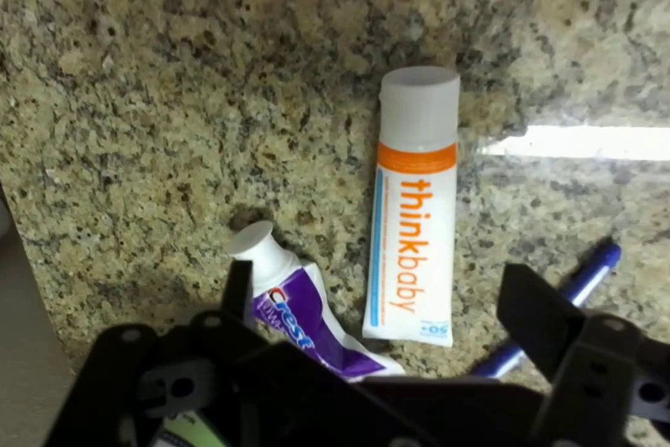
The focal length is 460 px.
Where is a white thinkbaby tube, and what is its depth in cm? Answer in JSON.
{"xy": [414, 248], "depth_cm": 23.4}
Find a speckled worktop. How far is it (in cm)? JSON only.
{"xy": [147, 136], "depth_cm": 27.6}
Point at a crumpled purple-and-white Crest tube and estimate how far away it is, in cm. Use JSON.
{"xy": [297, 311], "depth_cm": 26.2}
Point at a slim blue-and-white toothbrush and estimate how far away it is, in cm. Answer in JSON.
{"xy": [594, 277], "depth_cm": 23.0}
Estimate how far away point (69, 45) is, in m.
0.262
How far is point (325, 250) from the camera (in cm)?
27.9
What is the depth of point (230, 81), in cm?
24.7
